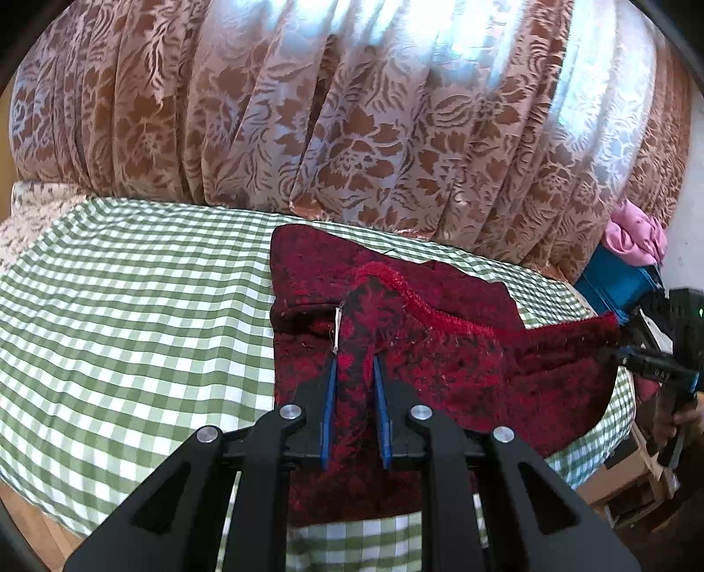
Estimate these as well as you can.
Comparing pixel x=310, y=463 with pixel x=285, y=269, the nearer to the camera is pixel x=310, y=463.
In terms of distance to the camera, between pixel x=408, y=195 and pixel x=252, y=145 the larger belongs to pixel x=408, y=195.
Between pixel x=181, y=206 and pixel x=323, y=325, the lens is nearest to pixel x=323, y=325.
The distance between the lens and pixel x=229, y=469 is 0.060 meters.
